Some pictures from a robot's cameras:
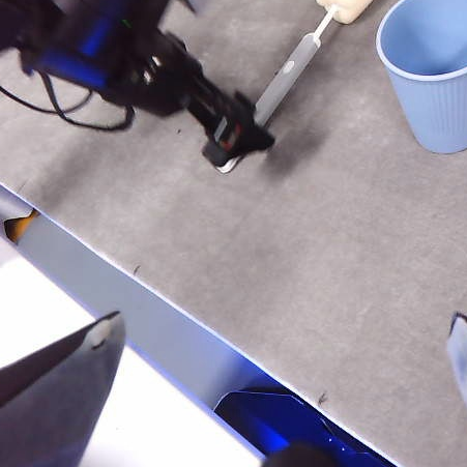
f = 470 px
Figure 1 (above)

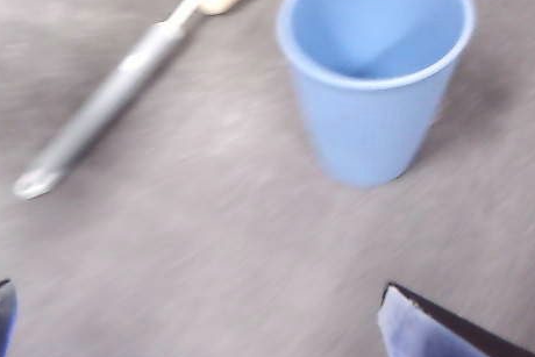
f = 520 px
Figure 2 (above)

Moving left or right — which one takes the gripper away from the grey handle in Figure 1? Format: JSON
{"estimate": "left"}
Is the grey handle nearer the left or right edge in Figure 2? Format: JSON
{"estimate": "left"}
